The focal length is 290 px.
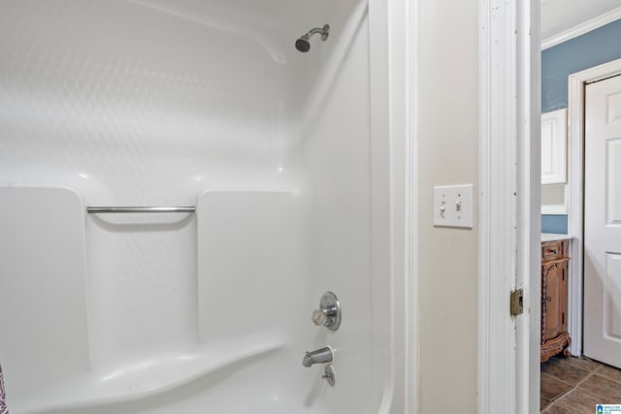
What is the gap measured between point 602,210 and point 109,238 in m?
3.05

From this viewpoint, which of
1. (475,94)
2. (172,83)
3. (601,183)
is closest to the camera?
(475,94)

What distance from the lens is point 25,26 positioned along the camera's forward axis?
41.2 inches

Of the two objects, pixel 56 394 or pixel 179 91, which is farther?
pixel 179 91

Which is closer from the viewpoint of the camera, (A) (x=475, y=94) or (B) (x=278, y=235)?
(A) (x=475, y=94)

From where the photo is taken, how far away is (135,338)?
1.18 m

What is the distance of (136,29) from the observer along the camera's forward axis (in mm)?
1220

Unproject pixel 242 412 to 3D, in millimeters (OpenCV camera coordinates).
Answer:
(-301, 906, 1256)

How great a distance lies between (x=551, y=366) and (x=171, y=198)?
2801 mm

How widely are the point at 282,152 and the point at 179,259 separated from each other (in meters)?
0.71

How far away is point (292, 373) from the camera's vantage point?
1326 mm

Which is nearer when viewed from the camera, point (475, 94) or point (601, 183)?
point (475, 94)

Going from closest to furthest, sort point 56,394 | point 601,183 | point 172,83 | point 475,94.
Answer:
point 475,94 → point 56,394 → point 172,83 → point 601,183

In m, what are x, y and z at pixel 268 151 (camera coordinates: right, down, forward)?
(-0.22, -0.29, 1.48)

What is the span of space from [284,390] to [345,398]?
42 cm

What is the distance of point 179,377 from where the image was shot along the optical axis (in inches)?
45.0

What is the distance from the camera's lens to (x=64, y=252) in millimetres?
1020

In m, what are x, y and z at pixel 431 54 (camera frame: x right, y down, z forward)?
(0.34, -0.42, 0.79)

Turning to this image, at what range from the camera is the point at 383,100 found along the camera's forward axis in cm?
82

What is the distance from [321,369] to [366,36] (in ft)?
4.18

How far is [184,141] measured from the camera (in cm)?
130

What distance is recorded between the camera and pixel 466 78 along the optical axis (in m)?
0.71

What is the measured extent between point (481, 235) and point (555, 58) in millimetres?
2601
